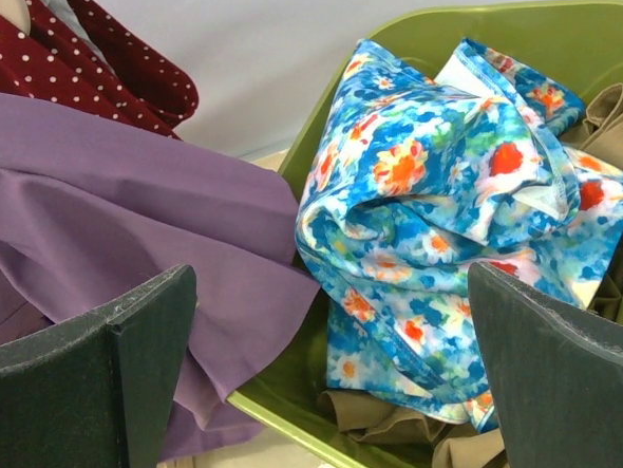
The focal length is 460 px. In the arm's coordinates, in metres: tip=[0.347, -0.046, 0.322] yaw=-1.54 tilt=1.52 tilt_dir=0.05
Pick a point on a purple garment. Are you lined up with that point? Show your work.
Purple garment: pixel (49, 203)
Going straight down, the gripper lands at: (464, 412)
Offset right in the picture ≈ -0.133 m
Offset up in the picture ≈ 0.055 m
Picture right, in the arm's axes = (cos(yaw), sin(yaw)) = (cos(-1.54), sin(-1.54)) = (0.031, -1.000)
Picture up, in the arm's axes = (-sin(yaw), cos(yaw)) = (1.000, 0.031)
Move = offset right × picture right + offset up × picture up = -0.133 × (0.031, -1.000) + 0.055 × (1.000, 0.031) = (0.051, 0.135) m
Target = tip + move = (0.347, -0.046) + (0.051, 0.135) = (0.398, 0.089) m
Distance to move = √(0.051² + 0.135²) = 0.144 m
Lined up (within 0.02 m)? 0.144 ≥ 0.02, so no
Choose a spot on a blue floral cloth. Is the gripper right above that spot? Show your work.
Blue floral cloth: pixel (450, 185)
Going straight down, the gripper lands at: (464, 412)
Offset right in the picture ≈ 0.027 m, ignoring height (the point only appears left of the landing spot because of the viewpoint)
Offset up in the picture ≈ 0.131 m
Picture right, in the arm's axes = (cos(yaw), sin(yaw)) = (cos(-1.54), sin(-1.54)) = (0.031, -1.000)
Picture up, in the arm's axes = (-sin(yaw), cos(yaw)) = (1.000, 0.031)
Move = offset right × picture right + offset up × picture up = 0.027 × (0.031, -1.000) + 0.131 × (1.000, 0.031) = (0.132, -0.023) m
Target = tip + move = (0.347, -0.046) + (0.132, -0.023) = (0.479, -0.069) m
Distance to move = √(0.132² + (-0.023)²) = 0.134 m
Lined up (within 0.02 m)? 0.134 ≥ 0.02, so no
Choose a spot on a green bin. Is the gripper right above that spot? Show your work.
Green bin: pixel (599, 42)
Going straight down, the gripper lands at: (464, 412)
Offset right in the picture ≈ 0.161 m
Offset up in the picture ≈ 0.259 m
Picture right, in the arm's axes = (cos(yaw), sin(yaw)) = (cos(-1.54), sin(-1.54)) = (0.031, -1.000)
Picture up, in the arm's axes = (-sin(yaw), cos(yaw)) = (1.000, 0.031)
Move = offset right × picture right + offset up × picture up = 0.161 × (0.031, -1.000) + 0.259 × (1.000, 0.031) = (0.264, -0.153) m
Target = tip + move = (0.347, -0.046) + (0.264, -0.153) = (0.611, -0.199) m
Distance to move = √(0.264² + (-0.153)²) = 0.305 m
Lined up (within 0.02 m)? 0.305 ≥ 0.02, so no
